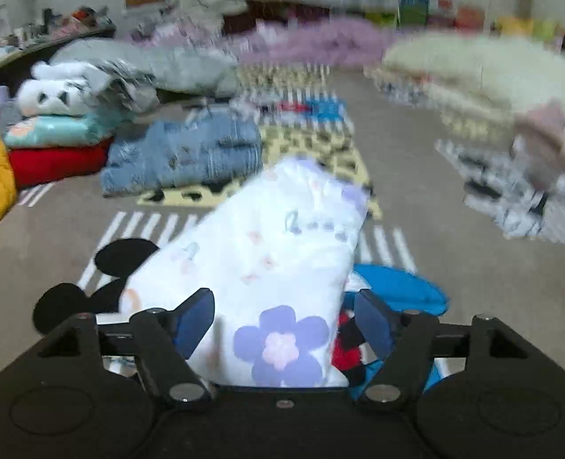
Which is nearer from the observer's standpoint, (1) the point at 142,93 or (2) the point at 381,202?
(2) the point at 381,202

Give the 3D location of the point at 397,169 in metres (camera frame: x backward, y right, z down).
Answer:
(-0.489, 0.179, -0.092)

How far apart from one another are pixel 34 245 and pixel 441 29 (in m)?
1.881

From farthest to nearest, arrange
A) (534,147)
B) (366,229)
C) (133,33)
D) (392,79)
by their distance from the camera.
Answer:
(133,33) → (392,79) → (534,147) → (366,229)

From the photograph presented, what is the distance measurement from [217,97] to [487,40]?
90.7 cm

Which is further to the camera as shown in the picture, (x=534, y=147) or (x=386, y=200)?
(x=534, y=147)

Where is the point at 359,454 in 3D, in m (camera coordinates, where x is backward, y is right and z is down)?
(-0.046, 0.013, 0.038)

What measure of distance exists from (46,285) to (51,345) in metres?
0.271

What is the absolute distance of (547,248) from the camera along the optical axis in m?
0.347

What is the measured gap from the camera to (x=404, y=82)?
979mm

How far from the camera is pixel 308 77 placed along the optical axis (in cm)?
96.1

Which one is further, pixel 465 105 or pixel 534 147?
pixel 465 105

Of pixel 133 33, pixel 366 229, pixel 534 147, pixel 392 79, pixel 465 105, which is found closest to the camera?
pixel 366 229

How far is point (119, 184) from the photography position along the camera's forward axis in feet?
1.298

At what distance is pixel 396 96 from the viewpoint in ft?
2.796

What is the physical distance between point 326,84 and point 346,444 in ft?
3.245

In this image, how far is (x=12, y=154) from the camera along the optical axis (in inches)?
15.41

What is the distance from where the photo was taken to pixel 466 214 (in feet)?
1.318

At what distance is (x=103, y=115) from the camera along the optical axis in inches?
16.80

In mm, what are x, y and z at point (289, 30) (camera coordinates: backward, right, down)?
(-1186, 28, -818)

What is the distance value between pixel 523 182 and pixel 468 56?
0.572m

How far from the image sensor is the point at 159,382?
63 mm

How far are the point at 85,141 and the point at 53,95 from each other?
9.4 centimetres
